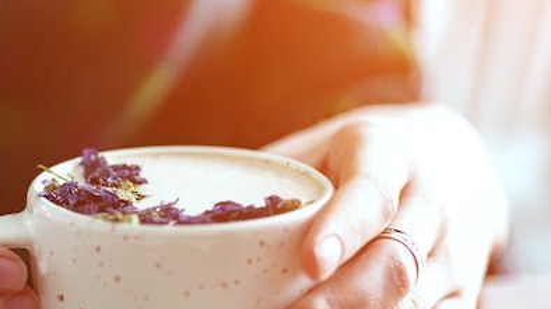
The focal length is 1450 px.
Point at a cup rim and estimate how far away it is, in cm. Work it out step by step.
Position in the image: (192, 228)
Edges: (30, 192), (332, 189)
Apparent size = √((332 − 30)² + (192 − 189)²) = 302 px
Actual size ≈ 9.4 cm
Distance = focal length × actual size / apparent size = 1450 × 9.4 / 302 = 45.1 cm
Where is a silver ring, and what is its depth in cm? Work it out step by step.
Position in the image: (407, 243)
Edges: (389, 227), (423, 266)
Apparent size = √((423 − 389)² + (266 − 227)²) = 52 px
Actual size ≈ 1.7 cm
Distance = focal length × actual size / apparent size = 1450 × 1.7 / 52 = 47.4 cm
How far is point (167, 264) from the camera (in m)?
0.42
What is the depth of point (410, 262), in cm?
47.7
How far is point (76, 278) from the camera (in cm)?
44.1
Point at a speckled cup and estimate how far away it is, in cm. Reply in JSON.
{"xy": [164, 284], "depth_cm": 42.8}
